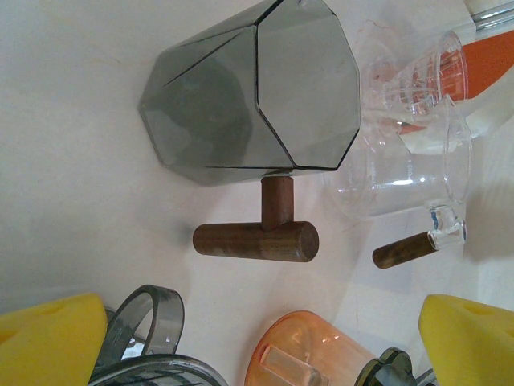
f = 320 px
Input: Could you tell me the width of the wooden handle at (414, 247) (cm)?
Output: Roughly 2.0 cm.
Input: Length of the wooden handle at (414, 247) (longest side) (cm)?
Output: close to 5.8 cm
